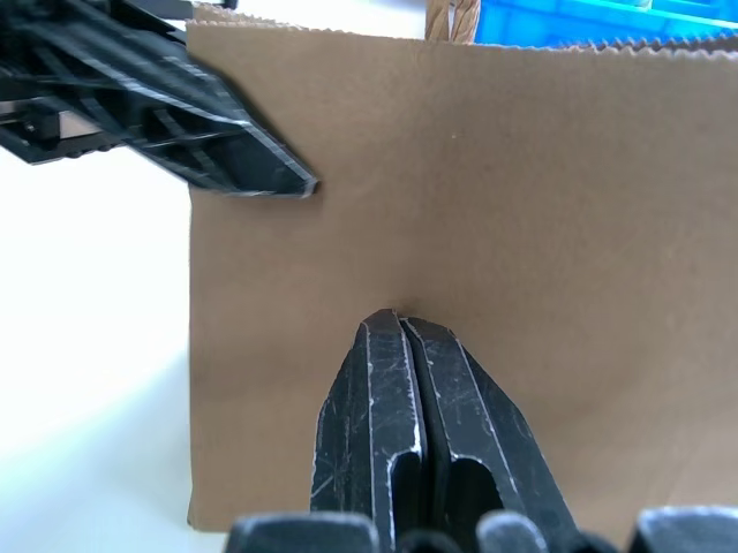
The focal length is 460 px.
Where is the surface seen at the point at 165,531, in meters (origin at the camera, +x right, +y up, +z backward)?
(-0.064, -0.083, -0.146)

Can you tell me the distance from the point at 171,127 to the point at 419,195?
56 millimetres

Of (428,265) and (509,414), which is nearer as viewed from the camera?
(509,414)

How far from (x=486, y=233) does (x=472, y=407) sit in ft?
0.13

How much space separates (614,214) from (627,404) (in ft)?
0.15

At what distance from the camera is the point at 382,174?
0.301ft

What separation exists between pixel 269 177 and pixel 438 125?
1.39 inches

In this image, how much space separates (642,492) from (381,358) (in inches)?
3.50

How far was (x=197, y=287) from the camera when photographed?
10.6cm

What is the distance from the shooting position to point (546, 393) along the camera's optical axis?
0.336ft

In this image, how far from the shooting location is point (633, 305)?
93 mm

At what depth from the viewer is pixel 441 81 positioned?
0.08 m

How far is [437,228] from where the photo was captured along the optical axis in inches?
3.70

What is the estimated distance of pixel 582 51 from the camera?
7.7 cm

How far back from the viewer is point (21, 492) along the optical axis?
0.497ft

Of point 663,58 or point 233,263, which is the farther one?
point 233,263

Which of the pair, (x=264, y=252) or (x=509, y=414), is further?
(x=264, y=252)

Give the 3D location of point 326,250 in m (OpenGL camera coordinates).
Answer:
(-0.008, 0.006, -0.100)

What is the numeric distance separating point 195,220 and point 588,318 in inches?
3.46

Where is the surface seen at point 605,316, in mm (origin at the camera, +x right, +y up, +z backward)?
(50, -8, -94)

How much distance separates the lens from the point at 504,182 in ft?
0.29
